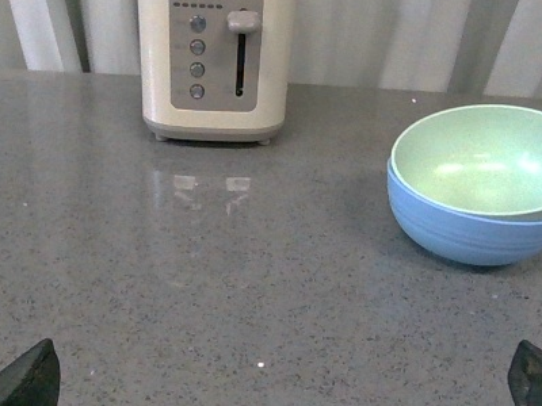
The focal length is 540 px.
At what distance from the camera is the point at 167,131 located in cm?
56.2

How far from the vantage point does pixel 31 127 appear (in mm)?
591

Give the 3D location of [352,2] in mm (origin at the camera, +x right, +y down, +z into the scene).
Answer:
(110, -274, 772)

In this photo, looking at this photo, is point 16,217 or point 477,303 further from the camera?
point 16,217

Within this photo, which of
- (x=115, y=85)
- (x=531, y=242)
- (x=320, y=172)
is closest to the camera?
(x=531, y=242)

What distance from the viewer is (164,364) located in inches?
11.67

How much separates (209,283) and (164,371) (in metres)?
0.087

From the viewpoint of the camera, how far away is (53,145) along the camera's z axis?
0.554m

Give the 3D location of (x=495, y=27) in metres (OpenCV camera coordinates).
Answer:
(0.311, -0.243, 0.797)

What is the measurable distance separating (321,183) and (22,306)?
293mm

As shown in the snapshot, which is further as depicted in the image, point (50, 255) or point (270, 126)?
point (270, 126)

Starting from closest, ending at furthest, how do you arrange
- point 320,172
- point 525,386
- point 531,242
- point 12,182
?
point 525,386 < point 531,242 < point 12,182 < point 320,172

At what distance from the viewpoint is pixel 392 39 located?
0.791 metres

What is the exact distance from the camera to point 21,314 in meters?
0.322

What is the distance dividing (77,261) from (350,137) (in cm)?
36.0

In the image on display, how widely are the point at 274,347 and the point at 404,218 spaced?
14.6cm

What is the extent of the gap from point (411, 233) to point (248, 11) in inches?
9.81

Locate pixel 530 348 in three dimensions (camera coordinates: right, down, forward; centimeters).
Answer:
(4.7, 2.7, 10.0)

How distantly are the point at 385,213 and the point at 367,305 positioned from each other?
0.437 feet

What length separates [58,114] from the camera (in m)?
0.636

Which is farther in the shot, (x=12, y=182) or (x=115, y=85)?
(x=115, y=85)

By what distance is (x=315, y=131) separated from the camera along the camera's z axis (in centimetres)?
64.1

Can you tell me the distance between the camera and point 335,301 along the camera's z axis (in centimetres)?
36.1
